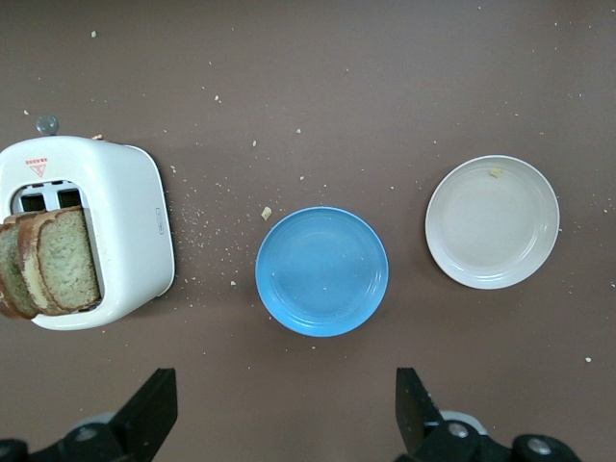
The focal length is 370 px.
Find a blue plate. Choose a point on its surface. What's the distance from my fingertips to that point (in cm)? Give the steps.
Where the fingertips would meet: at (287, 376), depth ≈ 16.4 cm
Blue plate: at (321, 271), depth ≈ 57.2 cm
Forward = object depth − fingertip depth = 57.2 − 16.4 = 40.8 cm
Right of the fingertips ≈ 2.7 cm
Down from the fingertips ≈ -0.6 cm
Distance = √(forward² + right² + down²) = √(40.8² + 2.7² + (-0.6)²) = 40.9 cm
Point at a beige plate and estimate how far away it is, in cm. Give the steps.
Location: (492, 221)
Edges: (443, 271), (541, 173)
Size in pixels = √((541 − 443)² + (271 − 173)²) = 139 px
Actual size ≈ 20.0 cm
Depth = focal length × actual size / size in pixels = 370 × 20.0 / 139 = 53.2 cm
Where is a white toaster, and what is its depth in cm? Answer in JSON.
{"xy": [131, 221], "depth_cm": 45.1}
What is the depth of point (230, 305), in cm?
58.5
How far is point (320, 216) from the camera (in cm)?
55.4
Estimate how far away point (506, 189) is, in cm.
55.0
